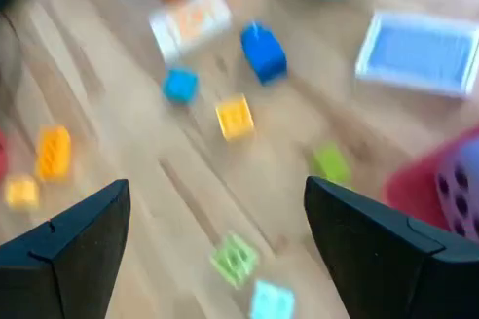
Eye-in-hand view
Input: how much do we shift the wrist sideways to center the fingers on the purple die at (x=473, y=188)
Measure in mm.
Output: The side offset from the fingertips to the purple die at (x=473, y=188) works out to 169 millimetres right.
Input: How much more must the gripper move forward for its fingers to be level with the purple die at (x=473, y=188), in mm?
Output: The remaining forward travel before the fingers are even with the purple die at (x=473, y=188) is 83 millimetres.
